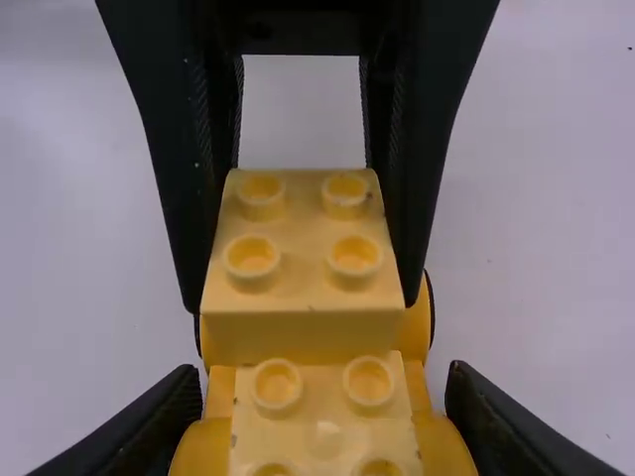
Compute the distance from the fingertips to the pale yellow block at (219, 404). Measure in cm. 2.8
